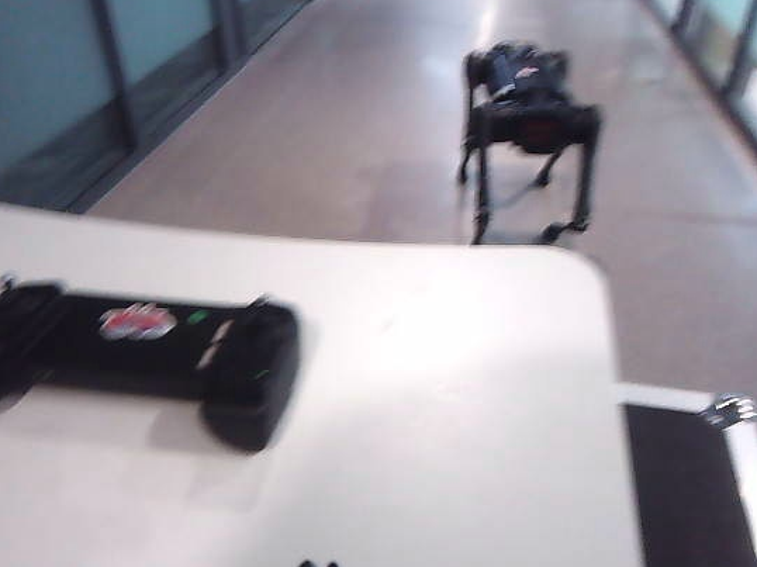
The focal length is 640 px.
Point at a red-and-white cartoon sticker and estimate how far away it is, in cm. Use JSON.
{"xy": [140, 321], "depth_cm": 42.9}
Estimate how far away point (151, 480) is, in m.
0.362
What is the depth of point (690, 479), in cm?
59.1
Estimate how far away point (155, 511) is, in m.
0.346
